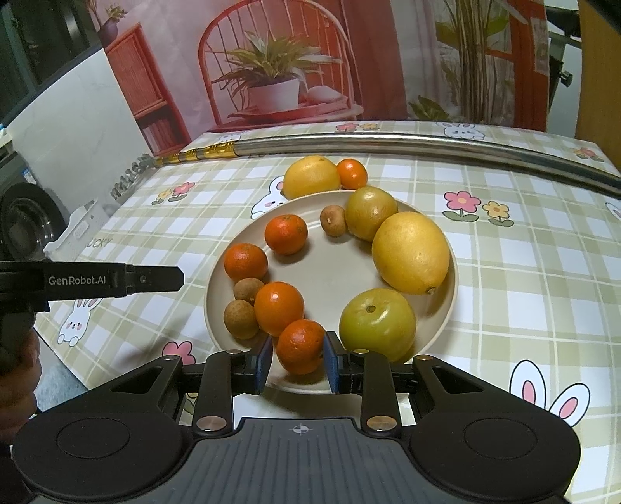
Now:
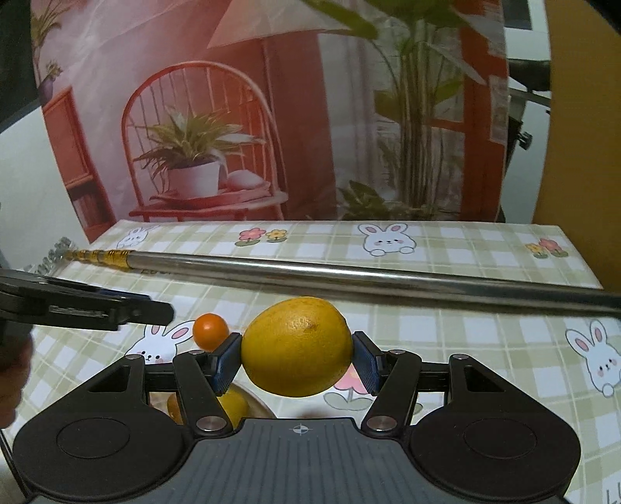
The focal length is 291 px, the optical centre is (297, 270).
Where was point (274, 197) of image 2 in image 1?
[351, 110]
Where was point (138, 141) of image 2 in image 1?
[217, 64]
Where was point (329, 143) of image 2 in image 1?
[399, 63]
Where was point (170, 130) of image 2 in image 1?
[251, 53]
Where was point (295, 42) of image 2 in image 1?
out of view
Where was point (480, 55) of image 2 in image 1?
out of view
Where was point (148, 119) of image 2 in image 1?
[227, 45]
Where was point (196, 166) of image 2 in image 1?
[276, 83]
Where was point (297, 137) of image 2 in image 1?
[371, 57]
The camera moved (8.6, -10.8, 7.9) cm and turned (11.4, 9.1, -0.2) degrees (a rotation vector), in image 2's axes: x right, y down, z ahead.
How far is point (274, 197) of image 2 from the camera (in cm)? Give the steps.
Same point in image 1: (351, 110)
Lens distortion: too large to triangulate
Depth ≈ 69.0 cm
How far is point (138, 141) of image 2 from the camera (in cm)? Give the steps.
Same point in image 1: (217, 64)
Lens distortion: too large to triangulate
Depth ≈ 63.0 cm
